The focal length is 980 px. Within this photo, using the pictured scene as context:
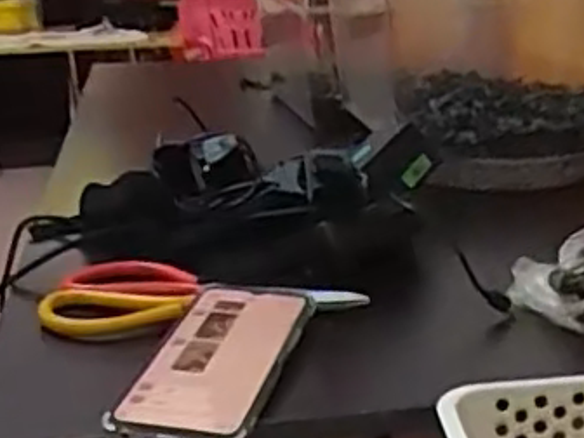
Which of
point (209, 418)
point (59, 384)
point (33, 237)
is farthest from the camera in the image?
point (33, 237)

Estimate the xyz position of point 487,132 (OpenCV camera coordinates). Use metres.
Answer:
(0.178, -0.078, 0.887)

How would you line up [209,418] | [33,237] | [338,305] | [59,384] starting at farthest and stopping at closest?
[33,237] → [59,384] → [338,305] → [209,418]

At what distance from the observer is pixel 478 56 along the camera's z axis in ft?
4.403

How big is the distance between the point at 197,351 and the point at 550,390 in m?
0.203

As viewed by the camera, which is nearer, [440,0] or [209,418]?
[209,418]

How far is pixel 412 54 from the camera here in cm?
141.2

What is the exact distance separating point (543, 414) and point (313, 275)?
8.11 inches

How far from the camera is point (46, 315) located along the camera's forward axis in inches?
25.88

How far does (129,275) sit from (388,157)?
222 millimetres

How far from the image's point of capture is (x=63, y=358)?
2.361 feet

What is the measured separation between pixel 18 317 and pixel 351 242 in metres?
0.248

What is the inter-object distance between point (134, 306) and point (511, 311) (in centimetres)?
24.9

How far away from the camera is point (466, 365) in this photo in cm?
55.6

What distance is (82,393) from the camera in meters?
0.726

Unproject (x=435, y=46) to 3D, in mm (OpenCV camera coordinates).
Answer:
(204, -246, 1394)

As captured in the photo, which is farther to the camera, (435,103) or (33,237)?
(435,103)

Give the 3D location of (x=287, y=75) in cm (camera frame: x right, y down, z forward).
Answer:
(-0.6, -19.4, 133.8)

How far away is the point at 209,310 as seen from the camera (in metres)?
0.615

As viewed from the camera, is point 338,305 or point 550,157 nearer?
point 338,305

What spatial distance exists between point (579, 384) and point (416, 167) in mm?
270

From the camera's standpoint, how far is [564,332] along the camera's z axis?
0.609 m

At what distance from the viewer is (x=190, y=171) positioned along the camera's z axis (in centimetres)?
80.7
